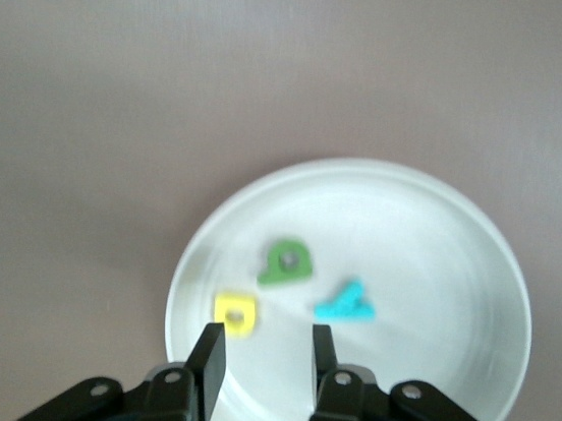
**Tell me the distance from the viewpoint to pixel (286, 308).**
About 23.3cm.

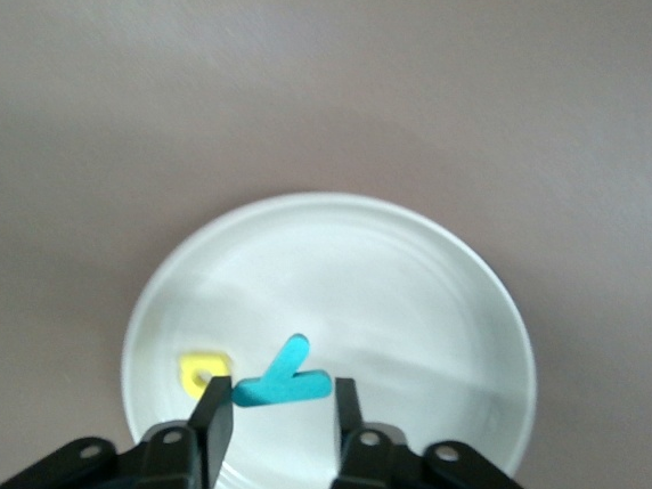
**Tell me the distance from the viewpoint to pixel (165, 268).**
About 20.6cm.

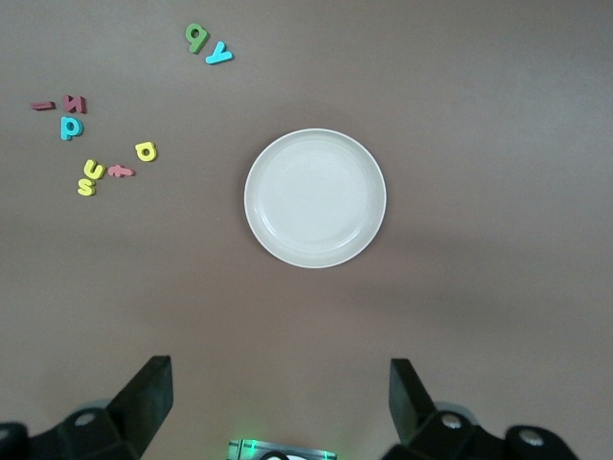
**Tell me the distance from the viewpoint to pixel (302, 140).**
About 50.9cm.

